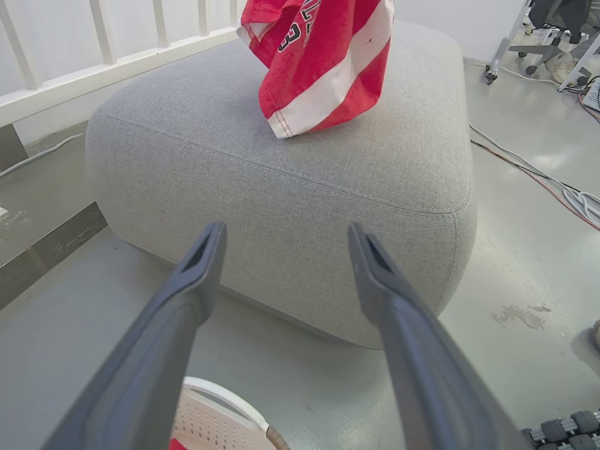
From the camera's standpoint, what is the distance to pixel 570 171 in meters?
1.138

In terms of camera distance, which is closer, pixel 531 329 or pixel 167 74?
pixel 167 74

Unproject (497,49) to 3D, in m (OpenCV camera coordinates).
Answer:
(1.364, -1.210, 2.107)

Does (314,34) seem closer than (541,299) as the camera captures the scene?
Yes

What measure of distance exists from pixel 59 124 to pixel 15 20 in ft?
1.181

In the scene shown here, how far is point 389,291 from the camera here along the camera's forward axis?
0.266 ft

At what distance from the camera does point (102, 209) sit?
0.446 meters

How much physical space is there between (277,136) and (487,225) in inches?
28.17

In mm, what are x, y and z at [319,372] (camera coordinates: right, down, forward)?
(30, 233, 491)

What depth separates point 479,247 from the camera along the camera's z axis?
754 mm

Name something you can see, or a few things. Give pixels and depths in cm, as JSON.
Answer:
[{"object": "red garment", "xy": [327, 62], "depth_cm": 30.3}, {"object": "seat", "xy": [314, 188], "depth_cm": 32.1}]

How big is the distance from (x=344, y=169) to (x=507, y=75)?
2.419 m

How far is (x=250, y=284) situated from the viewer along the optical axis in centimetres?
41.3

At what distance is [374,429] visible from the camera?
1.470 ft

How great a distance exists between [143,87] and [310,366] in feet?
1.595

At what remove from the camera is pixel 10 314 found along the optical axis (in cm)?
45.7

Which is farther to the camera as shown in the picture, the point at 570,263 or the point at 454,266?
the point at 570,263

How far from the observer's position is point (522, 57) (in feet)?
7.724
